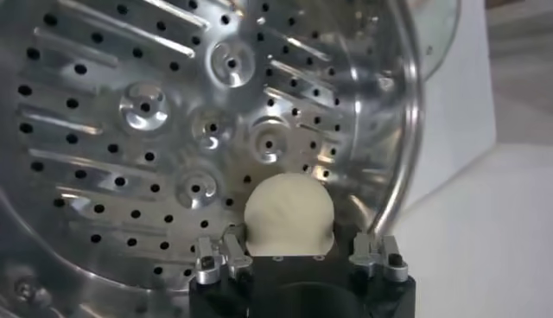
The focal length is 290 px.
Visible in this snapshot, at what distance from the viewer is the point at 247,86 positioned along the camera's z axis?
229 mm

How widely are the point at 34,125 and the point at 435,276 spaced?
1.708 feet

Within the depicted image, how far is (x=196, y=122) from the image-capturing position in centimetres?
21.9

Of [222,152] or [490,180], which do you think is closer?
[222,152]

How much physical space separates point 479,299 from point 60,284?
0.48m

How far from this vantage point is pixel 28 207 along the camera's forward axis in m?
0.18

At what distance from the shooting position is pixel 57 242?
19.5cm

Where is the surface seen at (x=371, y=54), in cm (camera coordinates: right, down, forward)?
(7.5, -8.8, 23.5)

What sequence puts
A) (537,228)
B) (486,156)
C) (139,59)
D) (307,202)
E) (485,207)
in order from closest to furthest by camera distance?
1. (139,59)
2. (307,202)
3. (537,228)
4. (485,207)
5. (486,156)

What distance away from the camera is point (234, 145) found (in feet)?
0.77

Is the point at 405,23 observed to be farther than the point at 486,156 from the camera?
No

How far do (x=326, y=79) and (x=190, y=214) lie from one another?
0.540 feet

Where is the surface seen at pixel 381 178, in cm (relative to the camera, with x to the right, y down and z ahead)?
(8.9, 1.4, 25.0)

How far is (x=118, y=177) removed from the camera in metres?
0.20

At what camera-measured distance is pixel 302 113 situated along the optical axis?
0.826 feet

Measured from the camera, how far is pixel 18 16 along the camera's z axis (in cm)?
16.5

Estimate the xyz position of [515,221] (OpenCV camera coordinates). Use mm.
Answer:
(404, 102, 487)

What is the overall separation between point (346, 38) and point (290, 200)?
0.15m

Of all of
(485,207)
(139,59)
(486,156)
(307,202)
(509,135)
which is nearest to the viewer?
(139,59)

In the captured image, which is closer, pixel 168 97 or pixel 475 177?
pixel 168 97

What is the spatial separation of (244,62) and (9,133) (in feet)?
0.52

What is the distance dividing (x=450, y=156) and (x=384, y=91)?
0.41 metres

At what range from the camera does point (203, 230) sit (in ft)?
0.79
